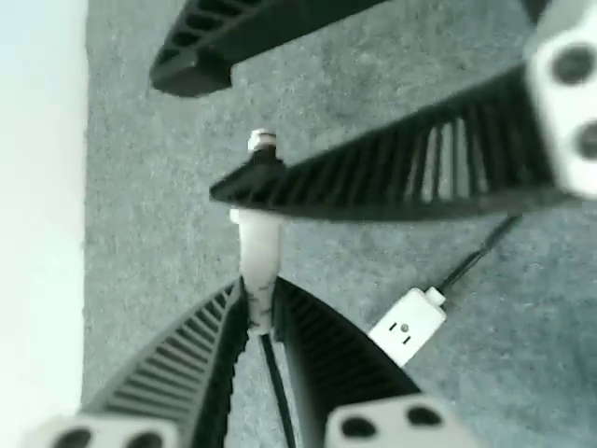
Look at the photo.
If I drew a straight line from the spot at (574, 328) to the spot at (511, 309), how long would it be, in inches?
Approx. 1.3 in.

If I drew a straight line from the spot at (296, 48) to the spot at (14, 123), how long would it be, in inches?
Approx. 13.4 in.

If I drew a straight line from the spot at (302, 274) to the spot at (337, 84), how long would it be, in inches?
Approx. 5.8 in.

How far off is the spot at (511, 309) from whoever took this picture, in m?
Approx. 0.261 m.

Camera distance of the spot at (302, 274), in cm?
Approx. 33.5 cm.

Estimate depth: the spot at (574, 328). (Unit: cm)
Approx. 24.4 cm.

